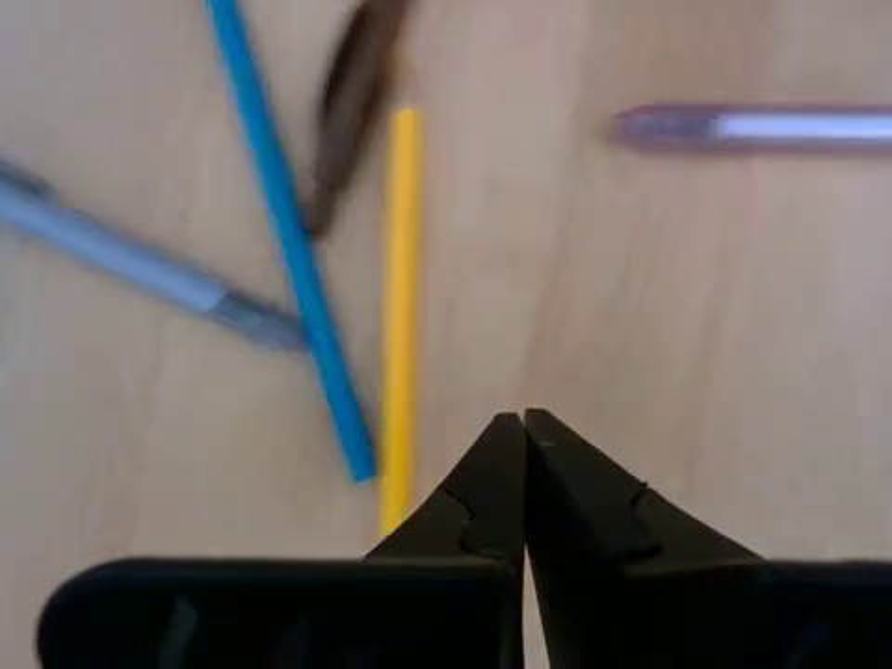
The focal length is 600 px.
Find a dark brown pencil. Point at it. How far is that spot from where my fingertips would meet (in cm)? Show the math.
Where the fingertips would meet: at (507, 446), depth ≈ 11.0 cm
Dark brown pencil: at (350, 108), depth ≈ 15.4 cm
Ahead = object depth − fingertip depth = 15.4 − 11.0 = 4.4 cm
Right of the fingertips ≈ -3.6 cm
Down from the fingertips ≈ -7.9 cm
Straight-line distance = √(ahead² + right² + down²) = √(4.4² + (-3.6)² + (-7.9)²) = 9.7 cm
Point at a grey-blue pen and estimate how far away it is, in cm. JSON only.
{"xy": [65, 233], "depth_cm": 15.0}
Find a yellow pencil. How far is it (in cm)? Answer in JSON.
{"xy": [398, 316], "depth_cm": 15.4}
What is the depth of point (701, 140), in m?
0.149
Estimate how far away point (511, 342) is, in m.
0.154
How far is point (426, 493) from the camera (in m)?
0.154
